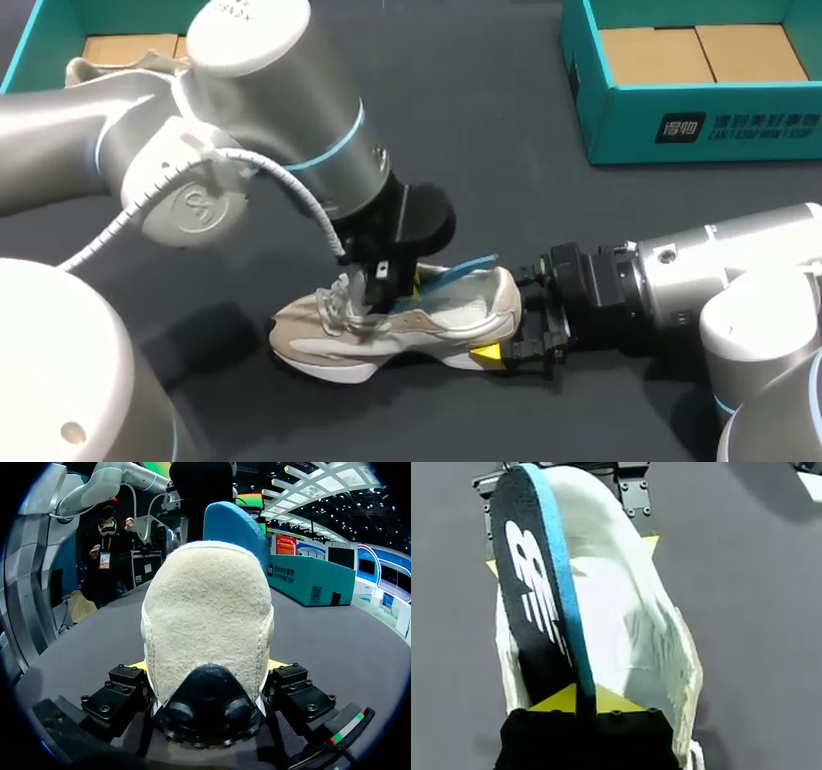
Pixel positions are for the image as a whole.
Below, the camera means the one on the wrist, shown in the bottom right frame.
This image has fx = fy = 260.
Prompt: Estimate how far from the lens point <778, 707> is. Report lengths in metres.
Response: ~0.201 m

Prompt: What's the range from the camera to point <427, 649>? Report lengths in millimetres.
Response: ~191 mm

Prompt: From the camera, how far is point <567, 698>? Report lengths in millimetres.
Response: ~98 mm

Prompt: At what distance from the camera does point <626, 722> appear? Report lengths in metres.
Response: ~0.084 m

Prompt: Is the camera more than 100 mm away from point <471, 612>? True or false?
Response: true

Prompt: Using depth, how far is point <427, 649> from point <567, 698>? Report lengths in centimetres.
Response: ~17.8 cm

